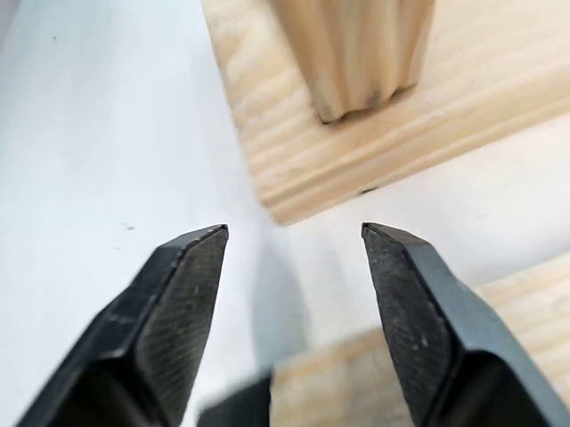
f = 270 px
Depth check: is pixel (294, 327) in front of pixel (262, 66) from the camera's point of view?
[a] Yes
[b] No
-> a
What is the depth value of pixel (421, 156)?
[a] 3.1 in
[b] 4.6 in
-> b
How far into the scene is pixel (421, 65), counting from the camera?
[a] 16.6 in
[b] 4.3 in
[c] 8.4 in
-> b
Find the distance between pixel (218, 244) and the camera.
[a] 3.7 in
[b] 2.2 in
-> a
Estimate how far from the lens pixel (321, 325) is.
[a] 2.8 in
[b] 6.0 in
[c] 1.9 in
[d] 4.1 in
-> d
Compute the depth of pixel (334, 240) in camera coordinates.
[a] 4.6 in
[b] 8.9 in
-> a
